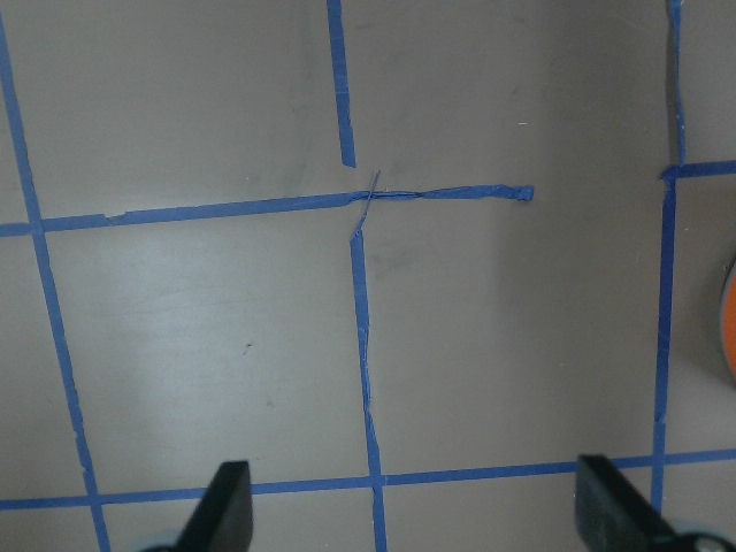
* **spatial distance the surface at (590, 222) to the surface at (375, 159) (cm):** 17.1
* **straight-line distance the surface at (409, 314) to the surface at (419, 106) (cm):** 15.9
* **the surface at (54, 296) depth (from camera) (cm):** 42.2
